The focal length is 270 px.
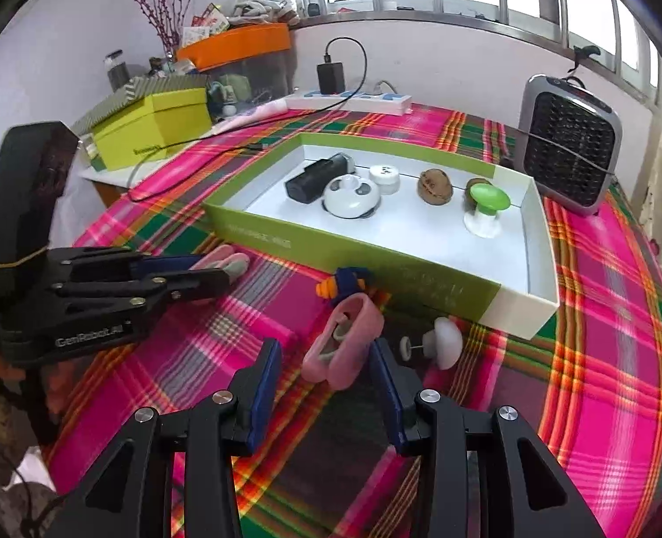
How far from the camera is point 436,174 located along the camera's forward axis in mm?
200

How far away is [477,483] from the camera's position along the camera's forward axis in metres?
0.081

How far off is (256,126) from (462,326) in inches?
17.98

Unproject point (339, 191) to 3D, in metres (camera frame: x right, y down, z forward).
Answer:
(0.007, -0.061, 0.206)

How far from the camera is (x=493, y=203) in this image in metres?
0.164

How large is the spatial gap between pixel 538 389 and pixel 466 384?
0.048 m

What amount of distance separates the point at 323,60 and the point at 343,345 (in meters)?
0.701

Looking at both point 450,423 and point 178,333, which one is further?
point 178,333

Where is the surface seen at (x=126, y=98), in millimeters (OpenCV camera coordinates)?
(-349, -300, 294)

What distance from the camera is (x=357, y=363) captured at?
118 millimetres

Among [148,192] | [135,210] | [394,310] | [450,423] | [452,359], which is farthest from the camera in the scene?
[148,192]

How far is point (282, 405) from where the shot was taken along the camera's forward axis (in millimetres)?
120

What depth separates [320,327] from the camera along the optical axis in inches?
5.85

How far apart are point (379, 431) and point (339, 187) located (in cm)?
17.3

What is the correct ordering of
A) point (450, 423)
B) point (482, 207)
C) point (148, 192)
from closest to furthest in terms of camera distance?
point (450, 423) → point (482, 207) → point (148, 192)

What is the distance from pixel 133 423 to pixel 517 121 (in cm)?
68.3

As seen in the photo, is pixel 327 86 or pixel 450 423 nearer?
pixel 450 423

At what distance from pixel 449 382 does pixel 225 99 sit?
0.697m

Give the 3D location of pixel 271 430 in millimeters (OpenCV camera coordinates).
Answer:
(-28, 78, 111)

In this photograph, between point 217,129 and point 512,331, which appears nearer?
point 512,331

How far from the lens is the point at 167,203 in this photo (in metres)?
0.274

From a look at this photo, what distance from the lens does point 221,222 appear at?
189mm

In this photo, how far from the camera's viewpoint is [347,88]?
1.857 feet
